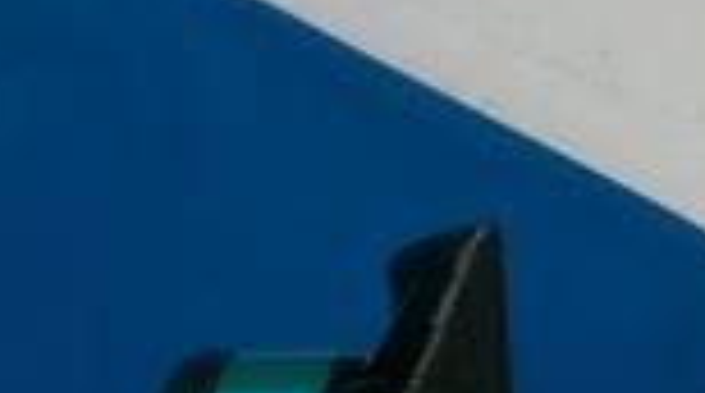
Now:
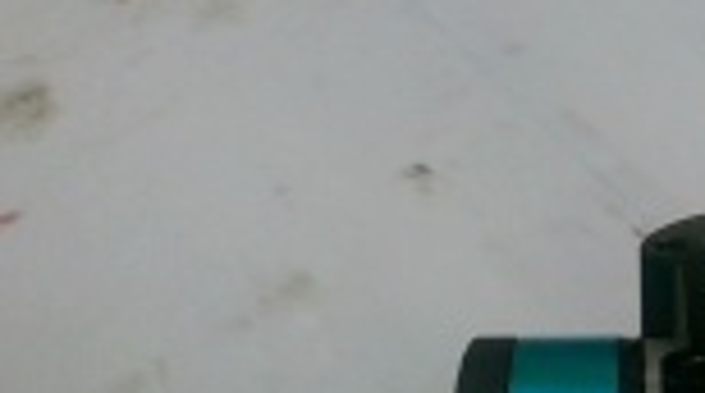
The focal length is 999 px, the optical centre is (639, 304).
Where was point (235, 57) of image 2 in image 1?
out of view
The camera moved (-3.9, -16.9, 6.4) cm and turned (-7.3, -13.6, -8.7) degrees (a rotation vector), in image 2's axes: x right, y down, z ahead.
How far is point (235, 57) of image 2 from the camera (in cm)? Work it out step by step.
Match in image 1: out of view, so can't triangulate
Depth by eye ≈ 34.7 cm
